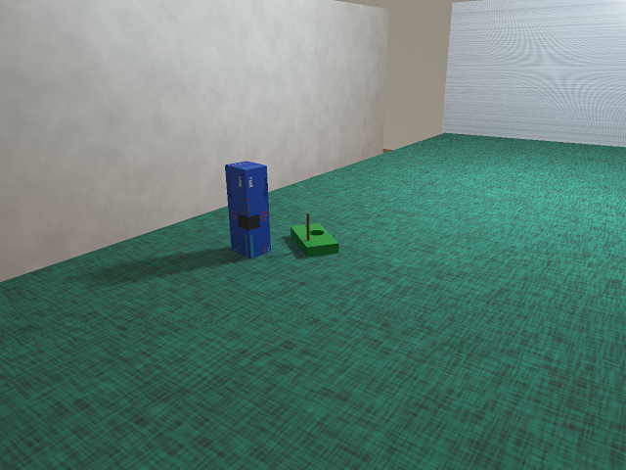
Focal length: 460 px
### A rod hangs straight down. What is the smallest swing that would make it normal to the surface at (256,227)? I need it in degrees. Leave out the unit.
90

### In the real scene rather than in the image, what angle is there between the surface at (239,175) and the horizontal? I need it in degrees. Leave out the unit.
90

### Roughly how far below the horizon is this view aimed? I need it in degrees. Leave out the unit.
21

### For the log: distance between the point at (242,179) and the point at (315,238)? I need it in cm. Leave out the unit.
14

